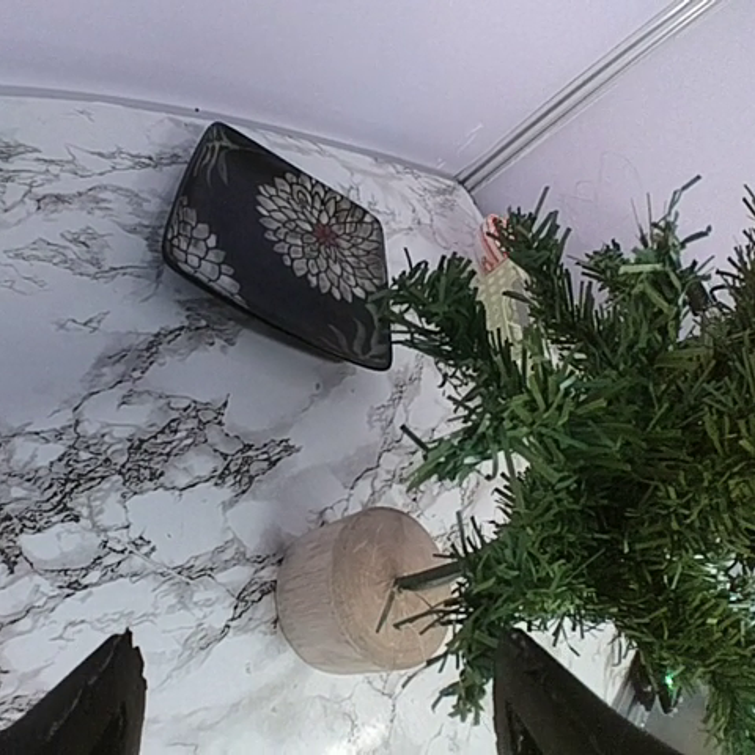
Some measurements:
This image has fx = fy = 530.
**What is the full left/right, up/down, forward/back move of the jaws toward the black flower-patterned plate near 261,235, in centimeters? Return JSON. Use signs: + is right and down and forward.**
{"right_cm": -4.2, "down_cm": -2.7, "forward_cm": 35.8}

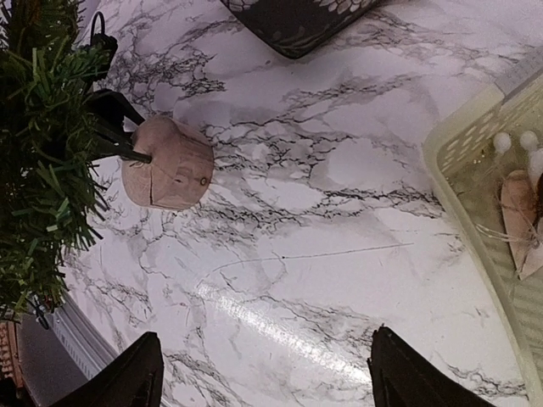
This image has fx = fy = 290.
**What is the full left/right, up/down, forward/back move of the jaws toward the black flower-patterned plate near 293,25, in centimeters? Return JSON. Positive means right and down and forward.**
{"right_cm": 3.0, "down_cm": -13.4, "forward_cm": 25.1}

